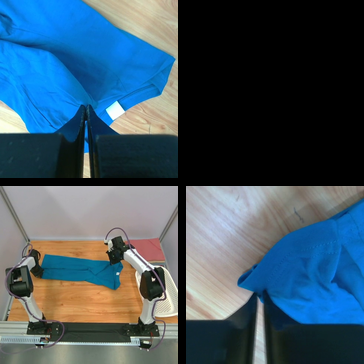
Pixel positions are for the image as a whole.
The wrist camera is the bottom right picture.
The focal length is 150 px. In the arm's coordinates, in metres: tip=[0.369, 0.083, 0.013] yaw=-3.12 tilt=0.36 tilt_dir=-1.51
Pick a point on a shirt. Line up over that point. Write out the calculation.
Shirt: pixel (314, 275)
Spot straight below the gripper: (260, 293)
Gap right in the picture ≈ 0.050 m
Gap up in the picture ≈ 0.028 m
Picture right, in the arm's axes = (cos(yaw), sin(yaw)) = (cos(-3.12), sin(-3.12)) = (-1.000, -0.022)
Picture up, in the arm's axes = (-sin(yaw), cos(yaw)) = (0.022, -1.000)
Move = gap right × picture right + gap up × picture up = 0.050 × (-1.000, -0.022) + 0.028 × (0.022, -1.000) = (-0.049, -0.029) m
Goal = tip + move = (0.369, 0.083) + (-0.049, -0.029) = (0.320, 0.054) m
Length of the move = √((-0.049)² + (-0.029)²) = 0.057 m
Lined up before moving (within 0.02 m)? 0.057 ≥ 0.02, so no
